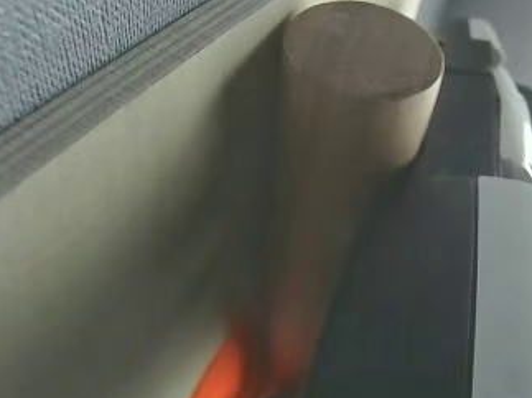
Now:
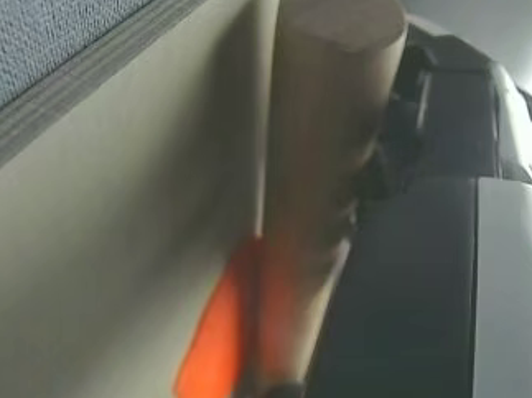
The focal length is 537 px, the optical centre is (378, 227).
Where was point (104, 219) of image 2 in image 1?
[41, 333]
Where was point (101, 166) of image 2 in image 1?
[29, 278]
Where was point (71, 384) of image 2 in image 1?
out of view
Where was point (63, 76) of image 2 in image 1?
out of view
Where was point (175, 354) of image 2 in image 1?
out of view
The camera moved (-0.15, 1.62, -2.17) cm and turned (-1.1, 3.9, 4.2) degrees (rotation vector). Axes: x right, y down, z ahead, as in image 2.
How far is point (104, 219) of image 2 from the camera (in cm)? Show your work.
Same point in image 1: (41, 333)
Lens distortion: too large to triangulate
Depth ≈ 8.3 cm
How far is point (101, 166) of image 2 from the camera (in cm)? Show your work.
Same point in image 1: (29, 278)
Lens distortion: too large to triangulate
Depth ≈ 7.7 cm
